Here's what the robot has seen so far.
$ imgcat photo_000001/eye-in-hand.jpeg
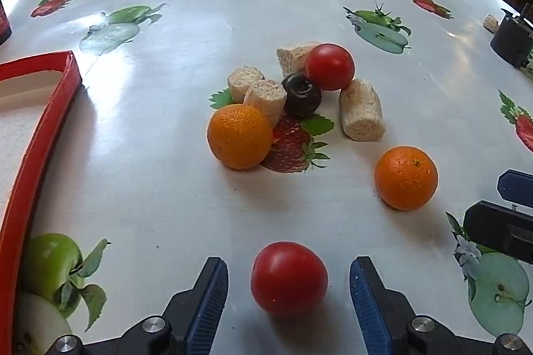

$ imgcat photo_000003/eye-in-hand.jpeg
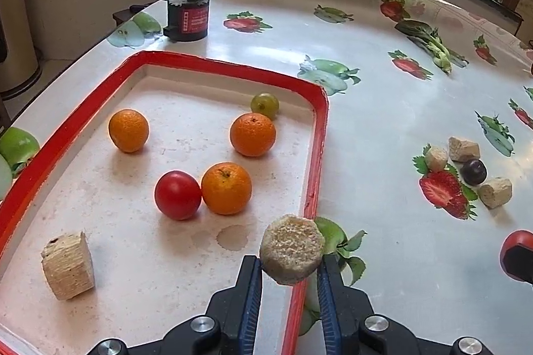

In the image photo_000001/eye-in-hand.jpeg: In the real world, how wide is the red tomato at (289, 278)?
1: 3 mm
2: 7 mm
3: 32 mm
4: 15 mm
3
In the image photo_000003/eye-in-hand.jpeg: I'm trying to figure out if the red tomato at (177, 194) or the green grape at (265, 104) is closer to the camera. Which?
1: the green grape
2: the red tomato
2
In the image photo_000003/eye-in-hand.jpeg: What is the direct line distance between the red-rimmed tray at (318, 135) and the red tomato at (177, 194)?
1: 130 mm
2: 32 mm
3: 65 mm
1
